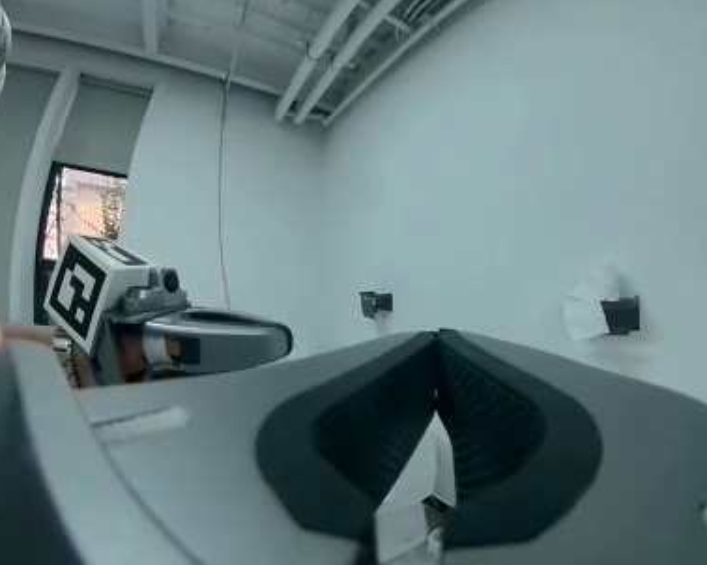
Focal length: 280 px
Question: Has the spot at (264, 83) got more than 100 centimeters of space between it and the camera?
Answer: yes

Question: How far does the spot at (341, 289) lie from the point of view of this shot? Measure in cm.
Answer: 217.0 centimeters

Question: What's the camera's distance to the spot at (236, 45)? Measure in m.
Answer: 1.700 meters

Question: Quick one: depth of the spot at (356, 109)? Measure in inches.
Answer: 78.6 inches

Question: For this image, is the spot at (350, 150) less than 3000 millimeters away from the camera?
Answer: yes

